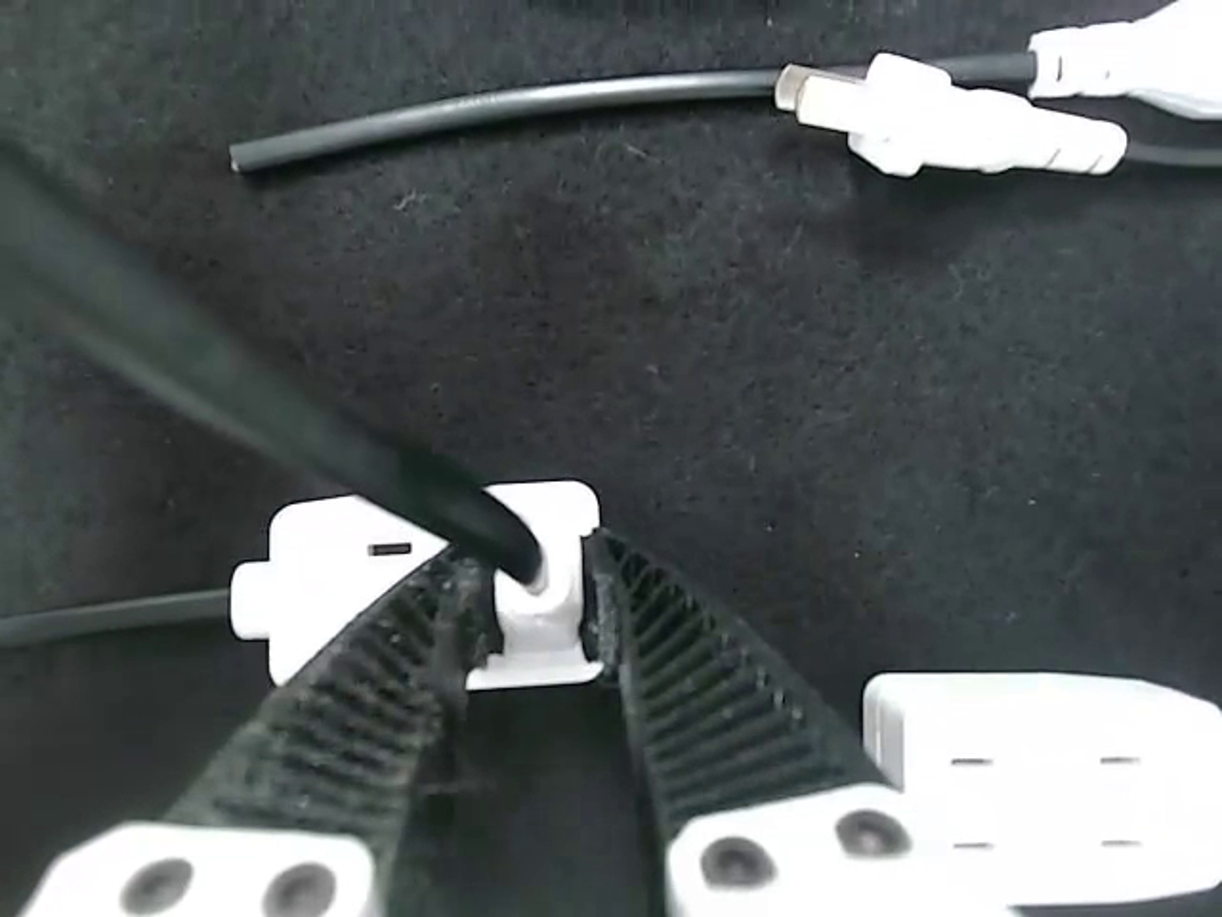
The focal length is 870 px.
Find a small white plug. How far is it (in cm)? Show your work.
Position in the image: (905, 119)
Endpoints: (779, 78), (1079, 173)
Span in pixels = √((1079 − 779)² + (173 − 78)²) = 315 px
Real span ≈ 4.9 cm
Distance = focal length × real span / span in pixels = 870 × 4.9 / 315 = 13.5 cm
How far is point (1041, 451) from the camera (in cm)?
14.1
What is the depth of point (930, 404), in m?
0.141
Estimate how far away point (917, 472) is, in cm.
14.2
